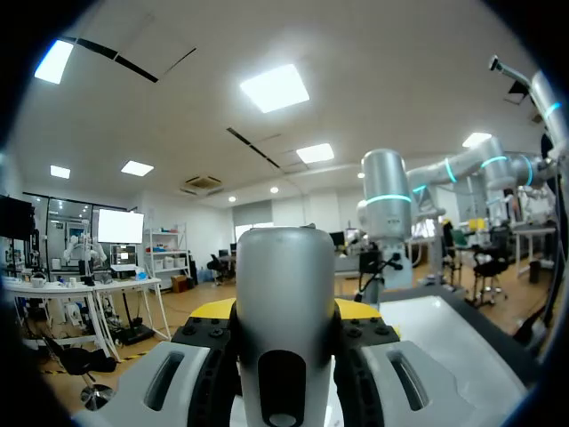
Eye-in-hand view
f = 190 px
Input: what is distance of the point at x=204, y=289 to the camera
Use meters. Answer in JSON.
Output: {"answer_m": 4.08}
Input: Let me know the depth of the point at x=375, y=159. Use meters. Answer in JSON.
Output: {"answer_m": 0.35}
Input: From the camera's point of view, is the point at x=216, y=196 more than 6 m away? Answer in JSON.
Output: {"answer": false}
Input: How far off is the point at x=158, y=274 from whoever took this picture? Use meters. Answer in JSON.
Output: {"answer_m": 3.65}
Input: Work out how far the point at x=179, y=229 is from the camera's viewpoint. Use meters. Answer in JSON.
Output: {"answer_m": 4.56}
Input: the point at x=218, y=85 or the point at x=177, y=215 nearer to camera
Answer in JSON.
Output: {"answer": "point at x=218, y=85"}
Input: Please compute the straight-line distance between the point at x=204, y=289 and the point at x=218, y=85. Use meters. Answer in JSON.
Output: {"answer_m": 4.26}
